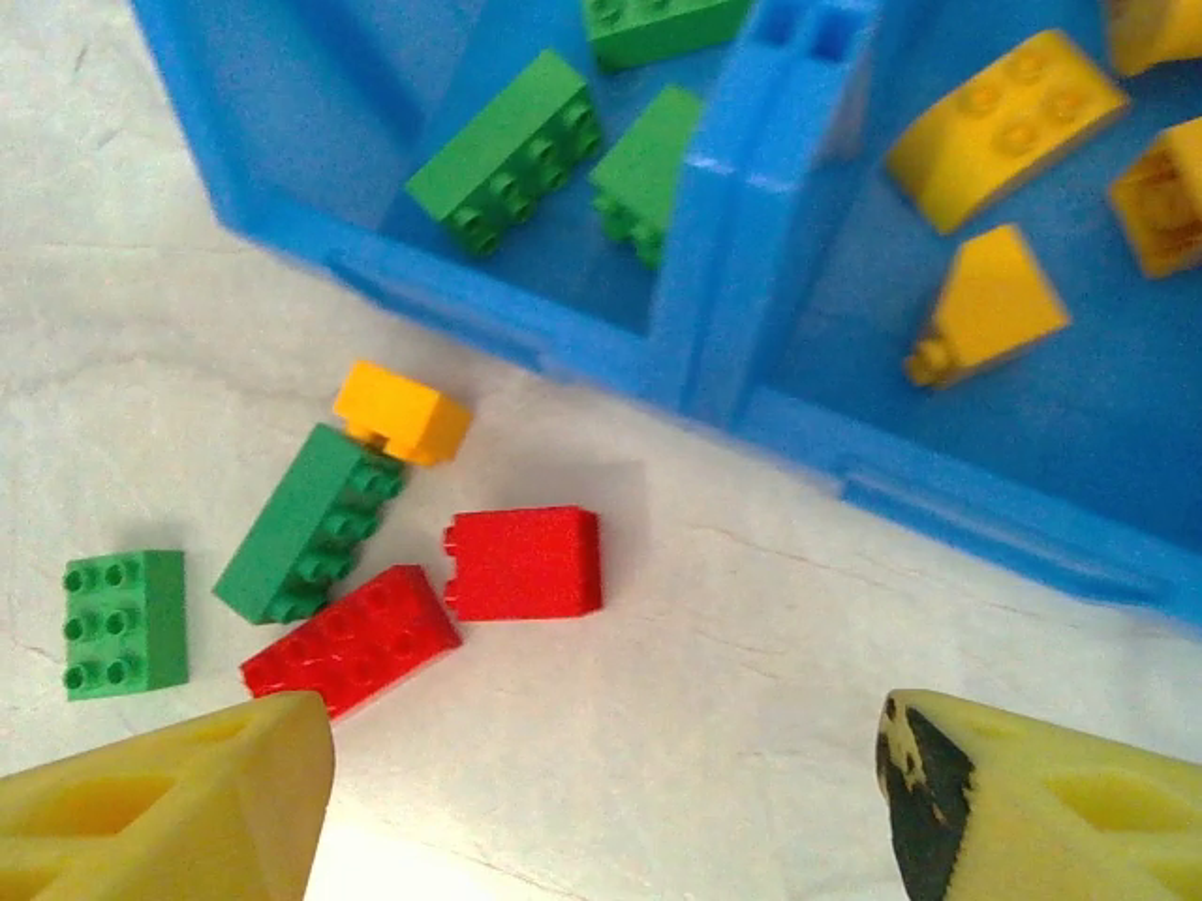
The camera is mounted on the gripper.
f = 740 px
With a gradient filter shading the lower part of the frame, which of the red lego at pixel (528, 564) or the green lego at pixel (515, 151) receives heavier shading?

the red lego

Does the yellow lego at pixel (1028, 107) fall inside the right half of the frame?

yes

If the red lego at pixel (528, 564) and the yellow lego at pixel (1028, 107) traded places, would the yellow lego at pixel (1028, 107) then be on the right or left of the red lego at pixel (528, 564) in the photo?

left

